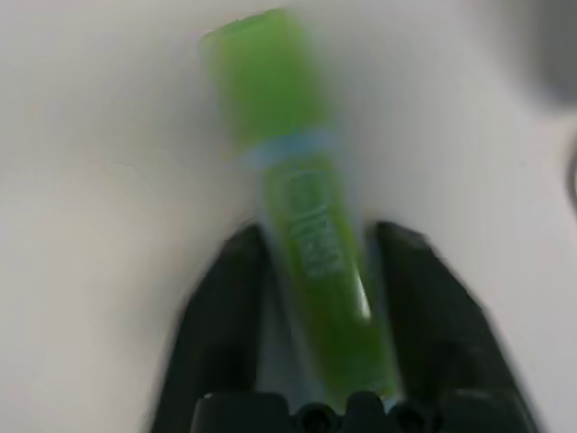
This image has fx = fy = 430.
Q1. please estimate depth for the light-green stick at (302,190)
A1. 10.1 cm

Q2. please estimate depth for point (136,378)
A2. 11.7 cm

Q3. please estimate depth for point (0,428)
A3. 11.7 cm

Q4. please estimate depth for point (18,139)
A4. 12.4 cm

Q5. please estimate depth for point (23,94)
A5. 12.5 cm

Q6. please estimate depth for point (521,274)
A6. 11.7 cm

